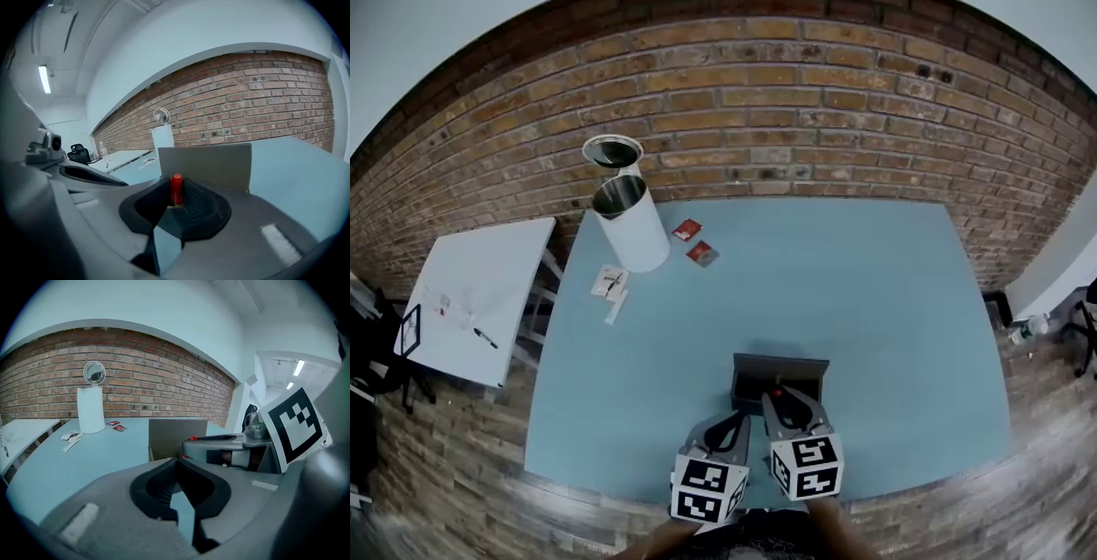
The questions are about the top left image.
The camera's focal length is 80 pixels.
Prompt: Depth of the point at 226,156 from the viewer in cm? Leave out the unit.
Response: 9.4

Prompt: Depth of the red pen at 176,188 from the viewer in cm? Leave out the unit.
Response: 10.2

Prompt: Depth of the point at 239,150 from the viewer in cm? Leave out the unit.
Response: 8.4

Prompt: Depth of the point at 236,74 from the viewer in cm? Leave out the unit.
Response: 40.3

